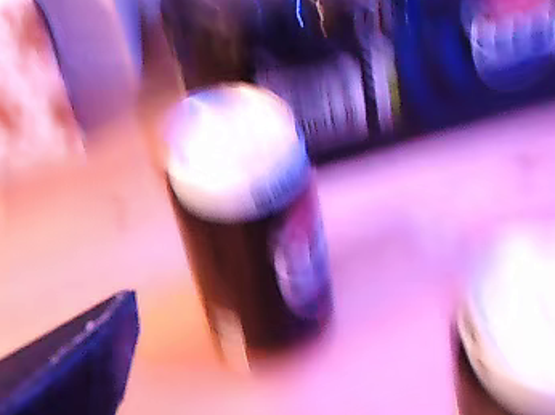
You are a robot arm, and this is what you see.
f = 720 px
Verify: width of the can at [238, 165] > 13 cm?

No.

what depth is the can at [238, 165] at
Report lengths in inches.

~11.5 in.

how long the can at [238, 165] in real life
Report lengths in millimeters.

~126 mm.

